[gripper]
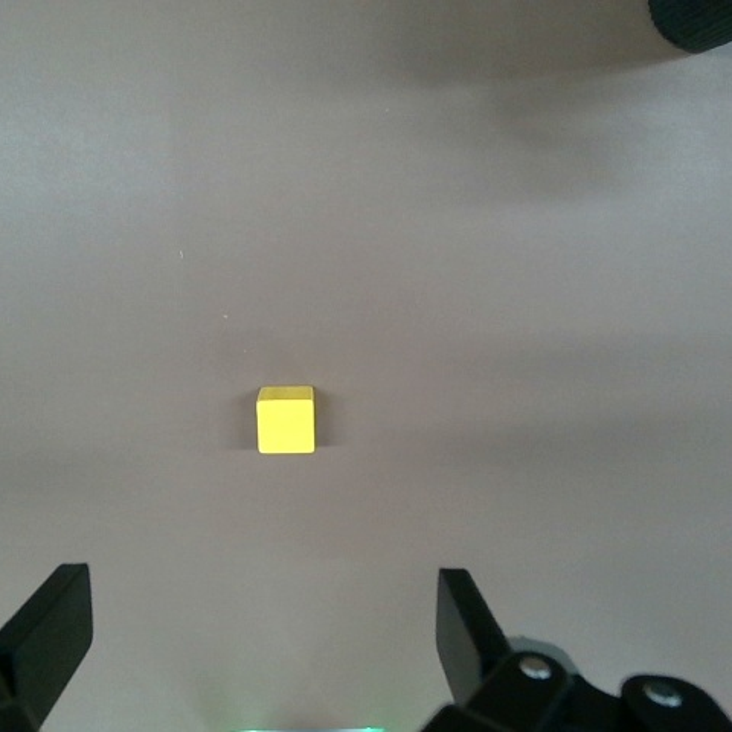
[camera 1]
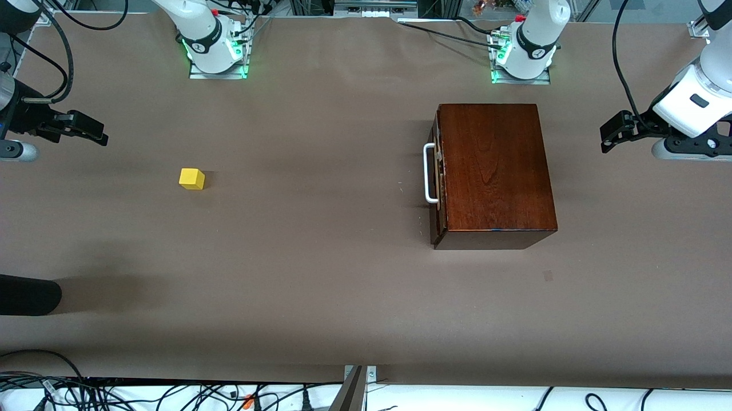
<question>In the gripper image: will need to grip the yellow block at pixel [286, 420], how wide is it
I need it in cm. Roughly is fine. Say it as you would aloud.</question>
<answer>Five centimetres</answer>
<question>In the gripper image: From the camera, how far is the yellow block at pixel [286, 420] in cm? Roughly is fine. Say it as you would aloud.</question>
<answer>Fifty-two centimetres</answer>
